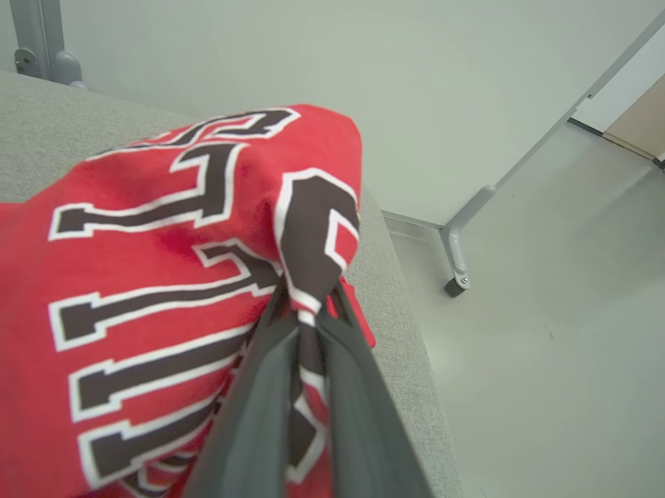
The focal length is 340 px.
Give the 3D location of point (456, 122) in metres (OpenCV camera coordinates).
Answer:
(0.264, -0.272, 0.762)

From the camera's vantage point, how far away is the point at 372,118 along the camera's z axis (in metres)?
0.721

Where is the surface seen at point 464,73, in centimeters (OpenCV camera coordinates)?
(25.0, -33.6, 67.7)

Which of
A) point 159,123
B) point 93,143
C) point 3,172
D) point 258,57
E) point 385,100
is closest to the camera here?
point 3,172

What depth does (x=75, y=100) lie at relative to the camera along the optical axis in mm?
286

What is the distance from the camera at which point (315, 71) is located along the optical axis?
62.8cm

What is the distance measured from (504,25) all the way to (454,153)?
0.268 meters

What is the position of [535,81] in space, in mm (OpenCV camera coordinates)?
(399, -331, 708)

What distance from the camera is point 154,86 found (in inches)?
23.43

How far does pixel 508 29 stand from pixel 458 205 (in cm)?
43.3

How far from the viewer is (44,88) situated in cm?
28.0

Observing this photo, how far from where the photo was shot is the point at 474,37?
62.7 centimetres

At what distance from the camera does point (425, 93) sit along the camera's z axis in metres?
0.695

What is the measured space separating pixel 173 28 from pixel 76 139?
39.3cm

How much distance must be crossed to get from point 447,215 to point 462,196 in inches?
2.93

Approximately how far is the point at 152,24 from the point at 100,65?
0.126m

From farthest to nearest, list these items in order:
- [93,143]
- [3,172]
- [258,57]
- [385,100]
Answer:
1. [385,100]
2. [258,57]
3. [93,143]
4. [3,172]

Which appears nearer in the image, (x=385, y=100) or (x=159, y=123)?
(x=159, y=123)

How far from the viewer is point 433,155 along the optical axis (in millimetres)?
824

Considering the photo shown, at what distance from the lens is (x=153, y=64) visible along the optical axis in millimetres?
567

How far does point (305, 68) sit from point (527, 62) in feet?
1.386

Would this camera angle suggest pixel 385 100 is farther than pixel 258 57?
Yes

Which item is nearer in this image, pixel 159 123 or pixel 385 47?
pixel 159 123
